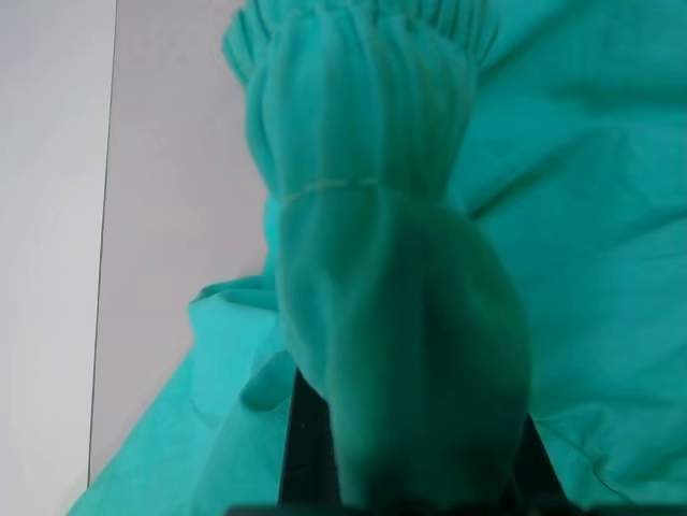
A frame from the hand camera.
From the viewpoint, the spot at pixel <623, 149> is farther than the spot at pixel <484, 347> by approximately 0.069 meters.
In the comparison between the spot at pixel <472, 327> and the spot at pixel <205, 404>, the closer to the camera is the spot at pixel <472, 327>.
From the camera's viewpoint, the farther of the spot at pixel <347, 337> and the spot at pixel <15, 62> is the spot at pixel <15, 62>.
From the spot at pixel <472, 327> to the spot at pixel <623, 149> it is 0.112 meters.
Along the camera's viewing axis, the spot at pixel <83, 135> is 0.321 meters out.
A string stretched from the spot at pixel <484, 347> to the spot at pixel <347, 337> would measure 0.024 meters.
